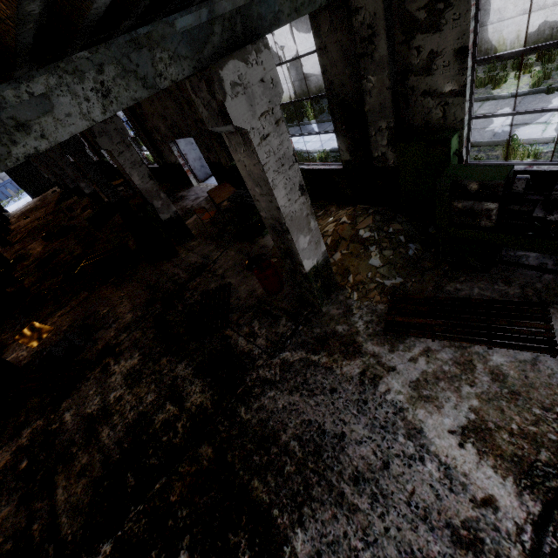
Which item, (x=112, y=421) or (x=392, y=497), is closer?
(x=392, y=497)

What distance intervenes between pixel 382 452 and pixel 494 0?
15.2 m

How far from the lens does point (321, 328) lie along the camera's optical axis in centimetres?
493

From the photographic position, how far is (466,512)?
108 inches

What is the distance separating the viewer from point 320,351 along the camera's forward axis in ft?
15.1

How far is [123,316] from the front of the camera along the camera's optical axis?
7.56 metres

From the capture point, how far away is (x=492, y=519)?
265 cm

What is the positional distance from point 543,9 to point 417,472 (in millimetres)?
14859

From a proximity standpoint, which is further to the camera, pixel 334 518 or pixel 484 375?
pixel 484 375

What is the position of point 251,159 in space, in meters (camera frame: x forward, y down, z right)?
(3.43, -1.46, -0.34)

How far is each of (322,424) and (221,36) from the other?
462 centimetres

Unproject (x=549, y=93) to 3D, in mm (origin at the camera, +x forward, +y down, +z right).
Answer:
(7871, -5227, 7637)

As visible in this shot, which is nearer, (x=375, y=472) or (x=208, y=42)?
(x=208, y=42)

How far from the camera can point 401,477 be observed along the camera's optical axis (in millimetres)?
3105

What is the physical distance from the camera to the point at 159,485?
4.01 meters

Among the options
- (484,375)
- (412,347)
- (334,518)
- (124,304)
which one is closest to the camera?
(334,518)

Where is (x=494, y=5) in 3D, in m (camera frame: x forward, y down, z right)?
(10.05, -9.85, 7.78)

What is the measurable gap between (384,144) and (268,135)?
3.16 meters

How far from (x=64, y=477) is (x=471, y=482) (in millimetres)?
6002

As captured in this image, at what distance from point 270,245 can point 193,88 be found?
4608 millimetres

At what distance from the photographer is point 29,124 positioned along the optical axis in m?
2.01

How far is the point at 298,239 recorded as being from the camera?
4.15m

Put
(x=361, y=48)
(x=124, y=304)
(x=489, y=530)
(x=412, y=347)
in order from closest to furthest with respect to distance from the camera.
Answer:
1. (x=489, y=530)
2. (x=412, y=347)
3. (x=361, y=48)
4. (x=124, y=304)
